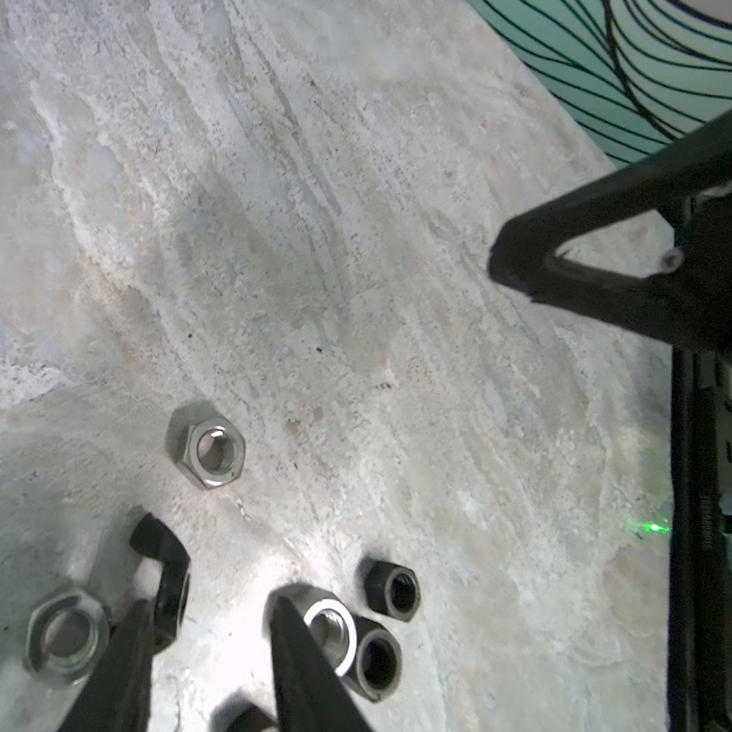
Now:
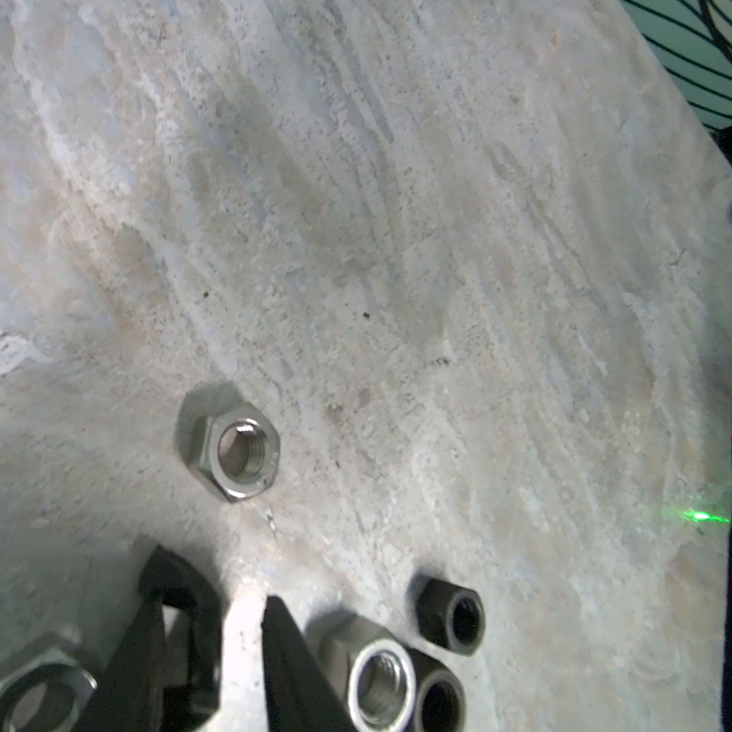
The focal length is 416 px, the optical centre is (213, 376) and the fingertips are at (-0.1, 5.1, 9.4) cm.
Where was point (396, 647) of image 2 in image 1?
[340, 607]
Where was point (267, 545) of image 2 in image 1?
[238, 526]
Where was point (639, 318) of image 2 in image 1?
[572, 349]
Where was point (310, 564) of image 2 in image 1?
[273, 543]
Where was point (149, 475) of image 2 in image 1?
[146, 469]
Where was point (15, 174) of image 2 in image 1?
[52, 253]
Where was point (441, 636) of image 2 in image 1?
[382, 605]
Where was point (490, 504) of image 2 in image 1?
[431, 503]
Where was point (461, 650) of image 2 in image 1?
[400, 617]
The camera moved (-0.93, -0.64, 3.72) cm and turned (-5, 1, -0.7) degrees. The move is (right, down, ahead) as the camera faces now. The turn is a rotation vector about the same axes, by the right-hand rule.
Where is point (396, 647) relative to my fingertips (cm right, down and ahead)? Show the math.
In image 1: (340, 607)
Lens distortion: small
Corrected for the turn = (340, 607) rotated by (5, -1, 0.7) degrees = (324, 562)
Shift in y = 562 − 647 = -85 px
Pixels from centre = 562 − 376 = 186 px
Depth = (focal length × move down − pixels from centre × move ahead) / shift = (416 × (-0.64) − 186 × 3.72) / (-85) = (-266.24 − 691.92) / (-85) = -958.16 / (-85) = 11.3 cm
Right of the camera ≈ 5.0 cm
Down from the camera ≈ 6.9 cm
Offset = (right, down, depth) − fingertips = (5.0, 6.9, 11.3) − (-0.1, 5.1, 9.4) = (5.1, 1.8, 1.9) cm
Between the fingers? no
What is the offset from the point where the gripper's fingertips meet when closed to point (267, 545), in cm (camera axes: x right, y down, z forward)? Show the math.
In image 1: (238, 526)
Lens distortion: small
Corrected for the turn = (238, 526) rotated by (5, -1, 0.7) degrees = (229, 486)
Shift in y = 486 − 545 = -59 px
Pixels from centre = 486 − 376 = 110 px
Depth = (focal length × move down − pixels from centre × move ahead) / shift = (416 × (-0.64) − 110 × 3.72) / (-59) = (-266.24 − 409.2) / (-59) = -675.44 / (-59) = 11.4 cm
Right of the camera ≈ 1.5 cm
Down from the camera ≈ 4.3 cm
Offset = (right, down, depth) − fingertips = (1.5, 4.3, 11.4) − (-0.1, 5.1, 9.4) = (1.6, -0.8, 2.0) cm
Between the fingers? no
